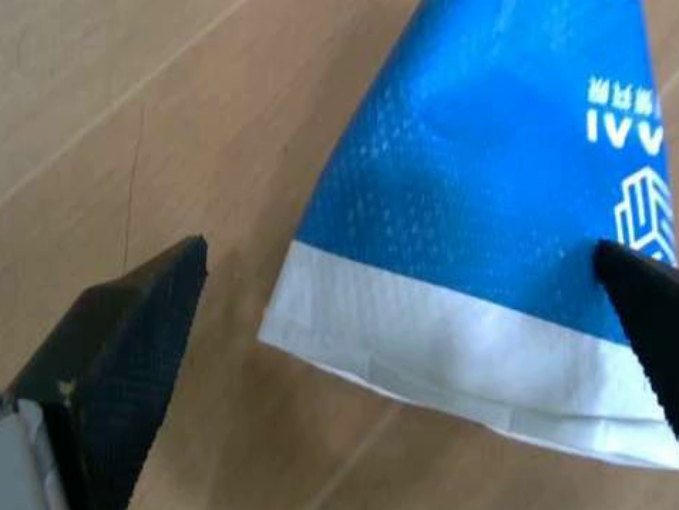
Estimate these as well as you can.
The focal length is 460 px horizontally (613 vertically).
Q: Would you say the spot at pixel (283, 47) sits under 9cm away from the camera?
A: no
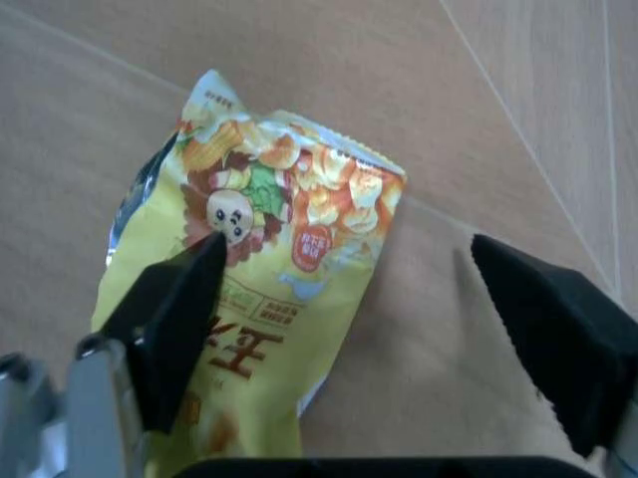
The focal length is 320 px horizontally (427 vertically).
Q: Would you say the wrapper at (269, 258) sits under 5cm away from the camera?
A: no
